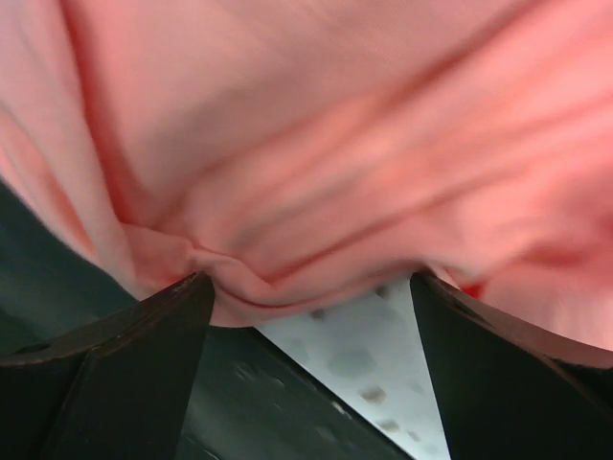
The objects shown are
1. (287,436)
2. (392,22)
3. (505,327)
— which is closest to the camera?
(505,327)

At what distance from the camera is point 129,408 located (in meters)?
0.08

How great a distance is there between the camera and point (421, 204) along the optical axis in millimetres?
143

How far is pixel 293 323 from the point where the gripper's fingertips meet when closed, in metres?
0.03

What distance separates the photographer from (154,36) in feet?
0.43

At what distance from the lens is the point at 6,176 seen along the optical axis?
0.469 ft

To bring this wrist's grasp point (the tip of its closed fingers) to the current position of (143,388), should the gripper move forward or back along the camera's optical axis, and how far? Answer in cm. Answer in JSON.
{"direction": "back", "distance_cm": 5.9}

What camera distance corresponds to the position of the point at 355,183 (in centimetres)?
14.2

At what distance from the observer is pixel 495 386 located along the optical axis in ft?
0.27

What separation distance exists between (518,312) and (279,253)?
0.10 metres

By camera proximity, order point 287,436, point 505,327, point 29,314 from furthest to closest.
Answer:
point 287,436, point 29,314, point 505,327

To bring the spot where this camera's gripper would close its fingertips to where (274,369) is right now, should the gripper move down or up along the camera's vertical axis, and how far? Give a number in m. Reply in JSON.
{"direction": "down", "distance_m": 0.042}

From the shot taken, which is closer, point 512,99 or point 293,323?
point 512,99

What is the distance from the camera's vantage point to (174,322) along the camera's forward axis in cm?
11.0

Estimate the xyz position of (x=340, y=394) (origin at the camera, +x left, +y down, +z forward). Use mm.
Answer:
(-12, 74, 176)

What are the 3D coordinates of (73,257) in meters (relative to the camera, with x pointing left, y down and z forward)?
(0.101, 0.009, 0.157)

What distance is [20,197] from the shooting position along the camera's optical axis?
0.15 m

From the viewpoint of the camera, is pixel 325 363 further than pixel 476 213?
Yes

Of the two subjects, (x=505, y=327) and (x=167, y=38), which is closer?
(x=505, y=327)

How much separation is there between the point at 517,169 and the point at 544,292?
0.161 ft

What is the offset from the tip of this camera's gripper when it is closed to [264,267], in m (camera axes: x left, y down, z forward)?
(0.018, -0.005, 0.002)

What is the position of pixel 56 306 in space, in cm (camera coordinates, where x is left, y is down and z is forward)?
(11.0, 3.0, 16.0)

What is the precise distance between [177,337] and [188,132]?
72 mm

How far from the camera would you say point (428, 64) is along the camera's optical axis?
0.13 m

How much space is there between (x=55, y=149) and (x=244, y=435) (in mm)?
148

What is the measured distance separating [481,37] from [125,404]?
0.15 m

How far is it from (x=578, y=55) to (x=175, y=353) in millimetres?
167
